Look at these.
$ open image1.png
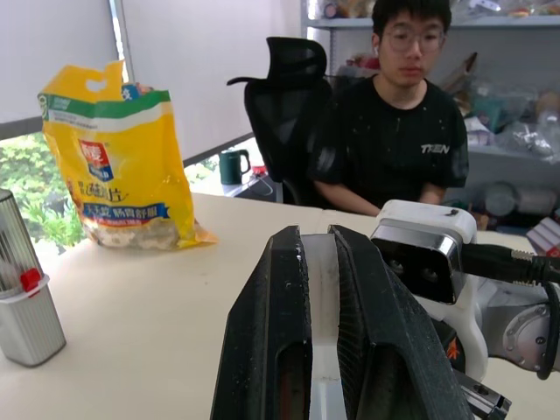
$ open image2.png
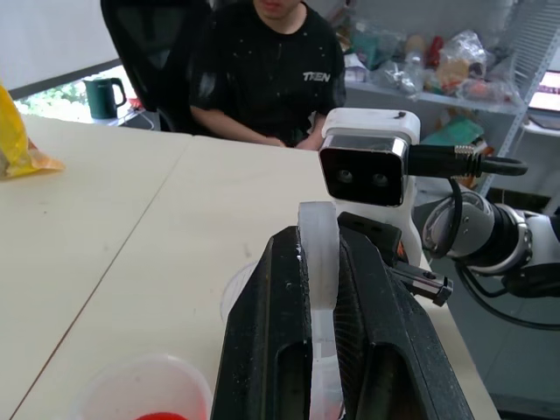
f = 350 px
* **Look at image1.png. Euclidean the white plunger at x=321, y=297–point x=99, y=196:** 0.51 m
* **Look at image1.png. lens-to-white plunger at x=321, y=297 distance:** 0.09 m
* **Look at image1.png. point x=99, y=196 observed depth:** 0.51 m
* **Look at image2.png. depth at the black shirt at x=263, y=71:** 0.95 m
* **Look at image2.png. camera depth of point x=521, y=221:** 0.30 m
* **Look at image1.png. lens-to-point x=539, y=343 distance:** 0.22 m
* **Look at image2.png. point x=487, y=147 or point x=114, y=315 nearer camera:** point x=114, y=315
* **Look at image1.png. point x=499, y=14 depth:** 1.18 m
